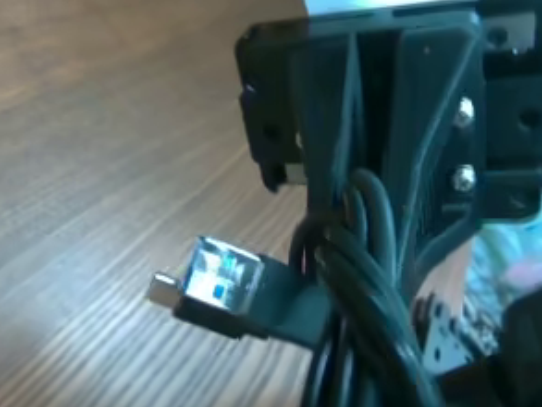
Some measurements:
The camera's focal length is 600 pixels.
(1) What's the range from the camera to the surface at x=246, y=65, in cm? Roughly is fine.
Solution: Depth: 19 centimetres.
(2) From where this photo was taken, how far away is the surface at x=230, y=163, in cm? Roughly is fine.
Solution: That's 51 centimetres.
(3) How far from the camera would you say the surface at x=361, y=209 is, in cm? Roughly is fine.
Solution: 12 centimetres.
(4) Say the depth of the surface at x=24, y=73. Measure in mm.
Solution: 395 millimetres from the camera.
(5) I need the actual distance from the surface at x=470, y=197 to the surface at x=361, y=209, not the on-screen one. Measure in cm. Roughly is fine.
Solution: They're about 8 centimetres apart.
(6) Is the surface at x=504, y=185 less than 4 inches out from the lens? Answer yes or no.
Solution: no
